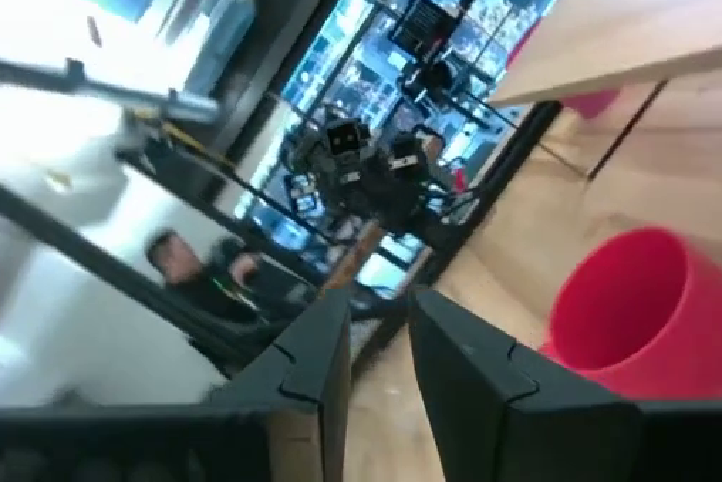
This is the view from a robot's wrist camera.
Input: Where do I need to move, side to side and up and down, to be pointing at the red mug at (665, 331)? Report lengths in cm. Just the number. Count right and down as positive.
Output: (12.4, 5.4)
